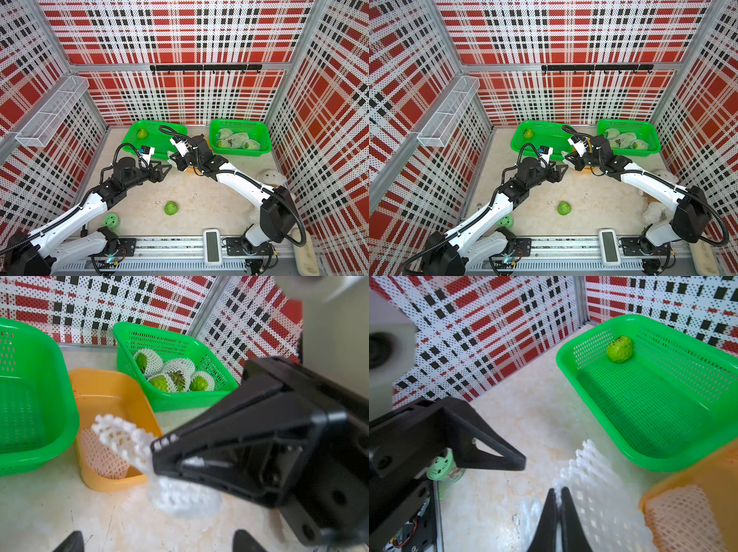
Operator: What distance is the orange plastic tray located at (110,387) from the robot's fingertips in millimeters?
Robot: about 399 millimetres
